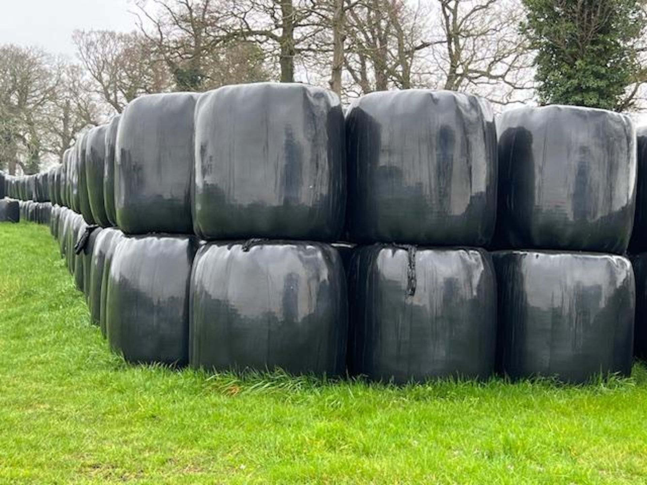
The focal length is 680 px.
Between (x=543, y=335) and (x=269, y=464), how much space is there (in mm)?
2244

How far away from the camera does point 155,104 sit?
202 inches

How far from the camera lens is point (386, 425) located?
368cm

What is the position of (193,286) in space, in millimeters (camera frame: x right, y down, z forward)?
(-883, 296, 4621)

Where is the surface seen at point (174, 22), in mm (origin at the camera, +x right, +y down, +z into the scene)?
(-4716, -6965, 21547)

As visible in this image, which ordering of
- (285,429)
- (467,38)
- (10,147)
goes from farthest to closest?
(10,147), (467,38), (285,429)

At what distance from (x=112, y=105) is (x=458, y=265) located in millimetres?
38081

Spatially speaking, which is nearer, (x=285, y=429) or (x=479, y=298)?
(x=285, y=429)

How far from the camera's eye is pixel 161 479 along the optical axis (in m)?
3.04

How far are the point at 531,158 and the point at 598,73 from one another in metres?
16.0

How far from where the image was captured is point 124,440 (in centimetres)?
353

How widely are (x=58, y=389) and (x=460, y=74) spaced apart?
18.9 m

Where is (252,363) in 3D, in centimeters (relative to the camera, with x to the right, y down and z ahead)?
(-45, 78, 437)

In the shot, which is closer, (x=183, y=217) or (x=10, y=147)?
(x=183, y=217)

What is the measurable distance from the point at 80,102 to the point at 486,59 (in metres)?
29.4

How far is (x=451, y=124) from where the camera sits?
14.6 ft

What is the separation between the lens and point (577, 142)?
4.60 m

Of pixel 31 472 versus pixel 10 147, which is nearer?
pixel 31 472

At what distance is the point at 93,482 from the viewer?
118 inches

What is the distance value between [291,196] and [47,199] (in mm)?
22149

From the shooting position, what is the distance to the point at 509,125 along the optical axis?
4914 millimetres

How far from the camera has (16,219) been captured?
24672mm

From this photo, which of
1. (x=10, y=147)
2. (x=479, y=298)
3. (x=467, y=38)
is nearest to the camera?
(x=479, y=298)
